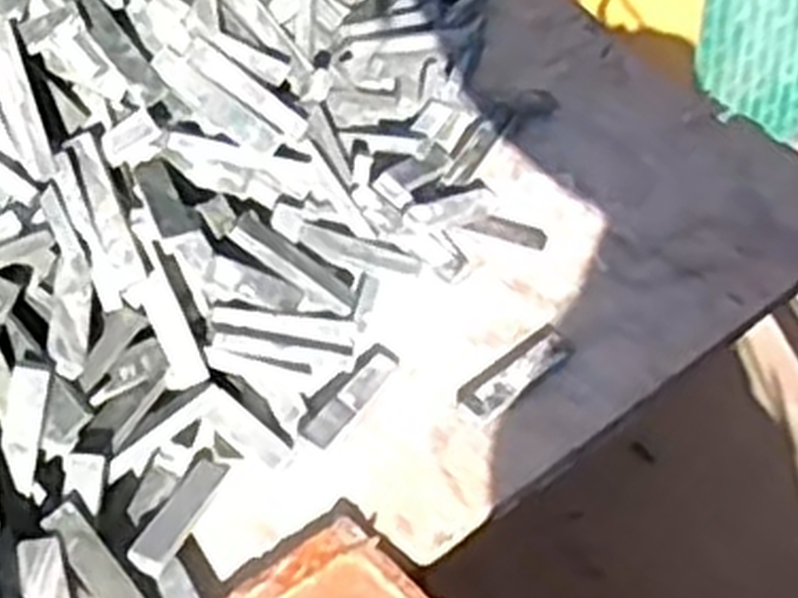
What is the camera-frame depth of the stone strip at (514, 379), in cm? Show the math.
Edge pixels: (464, 410), (564, 337)
Physical size across the view ≈ 5.3 cm
Apparent size = sqrt((564 - 464)^2 + (410 - 337)^2) = 124 px
Focal length ≈ 1230 px
Depth = focal length * physical size / apparent size = 1230 * 5.3 / 124 = 52.6 cm
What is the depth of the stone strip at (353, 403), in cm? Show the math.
Edge pixels: (391, 352), (308, 441)
Physical size across the view ≈ 5.0 cm
Apparent size = sqrt((391 - 308)^2 + (441 - 352)^2) = 122 px
Depth = focal length * physical size / apparent size = 1230 * 5.0 / 122 = 50.4 cm
